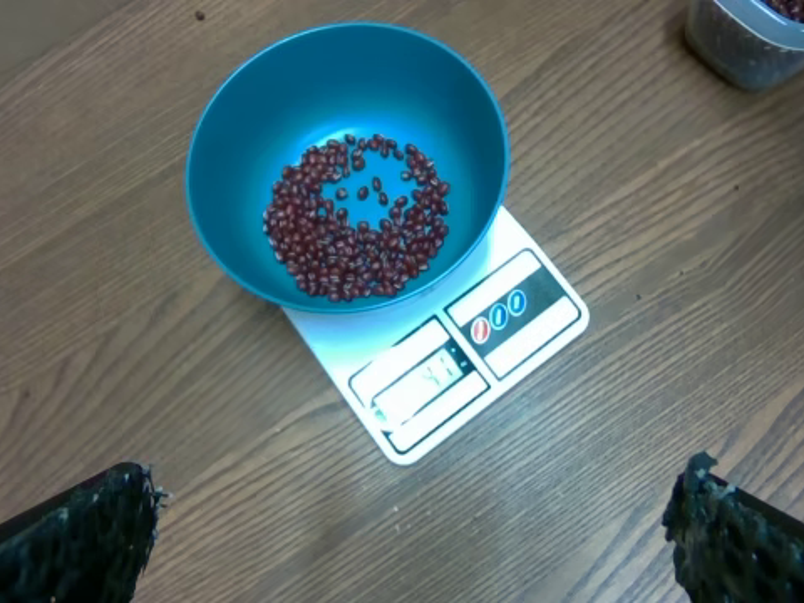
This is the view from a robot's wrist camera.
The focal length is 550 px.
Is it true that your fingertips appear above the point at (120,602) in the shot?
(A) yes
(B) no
A
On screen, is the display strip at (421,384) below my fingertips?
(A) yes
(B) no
B
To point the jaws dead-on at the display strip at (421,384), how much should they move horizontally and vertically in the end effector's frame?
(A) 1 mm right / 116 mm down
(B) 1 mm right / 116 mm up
A
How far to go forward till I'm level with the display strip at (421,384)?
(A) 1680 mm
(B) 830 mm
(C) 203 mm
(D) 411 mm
C
